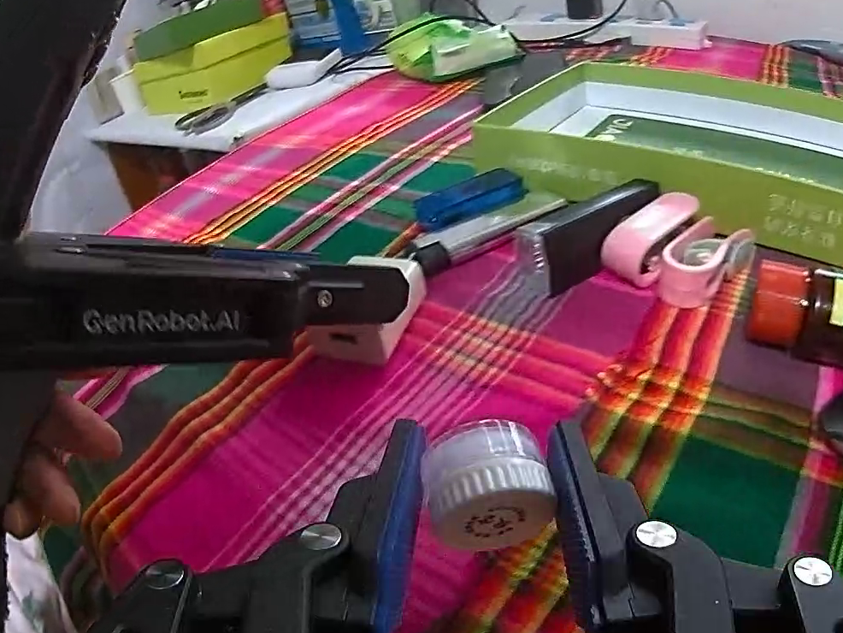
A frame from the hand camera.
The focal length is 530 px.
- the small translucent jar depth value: 9 centimetres
